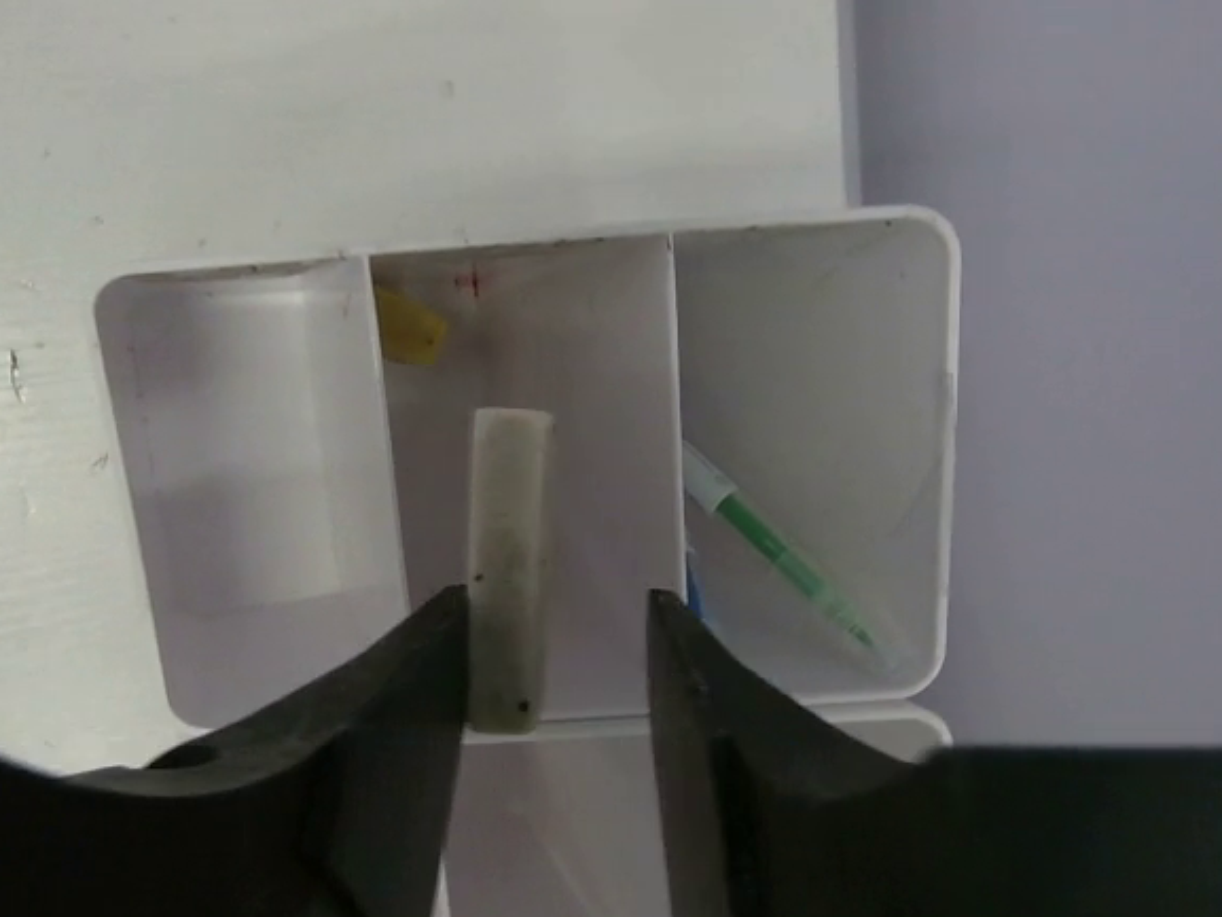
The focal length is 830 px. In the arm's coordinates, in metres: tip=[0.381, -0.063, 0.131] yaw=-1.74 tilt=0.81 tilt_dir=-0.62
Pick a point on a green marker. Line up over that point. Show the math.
Green marker: pixel (708, 486)
Where the gripper would land: (548, 603)
Offset right in the image ≈ 0.051 m
Offset up in the image ≈ 0.015 m
Image right, in the arm's axes = (cos(yaw), sin(yaw)) = (cos(-1.74), sin(-1.74)) = (-0.168, -0.986)
Image up, in the arm's axes = (-sin(yaw), cos(yaw)) = (0.986, -0.168)
Move = offset right × image right + offset up × image up = 0.051 × (-0.168, -0.986) + 0.015 × (0.986, -0.168) = (0.006, -0.053) m
New position = tip + move = (0.381, -0.063) + (0.006, -0.053) = (0.387, -0.116) m
Length of the move = √(0.006² + (-0.053)²) = 0.053 m
Lined up before the move (within 0.02 m)? 0.053 ≥ 0.02, so no
